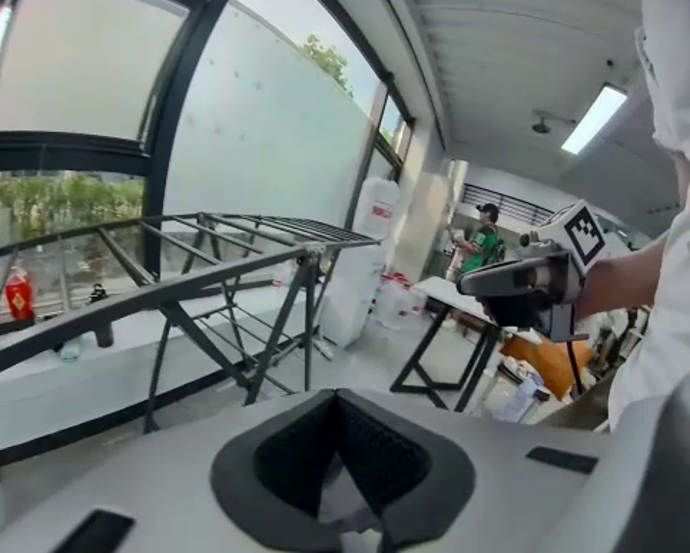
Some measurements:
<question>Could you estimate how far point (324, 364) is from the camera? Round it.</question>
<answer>about 1.4 m</answer>
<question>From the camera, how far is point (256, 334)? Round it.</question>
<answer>about 1.2 m</answer>
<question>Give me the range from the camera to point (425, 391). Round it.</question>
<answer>about 1.4 m</answer>
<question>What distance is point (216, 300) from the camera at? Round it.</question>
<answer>about 1.1 m</answer>
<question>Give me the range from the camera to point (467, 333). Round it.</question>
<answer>about 2.7 m</answer>
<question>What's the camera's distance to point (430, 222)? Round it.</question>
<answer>about 2.6 m</answer>
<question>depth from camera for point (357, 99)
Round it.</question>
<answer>about 1.6 m</answer>
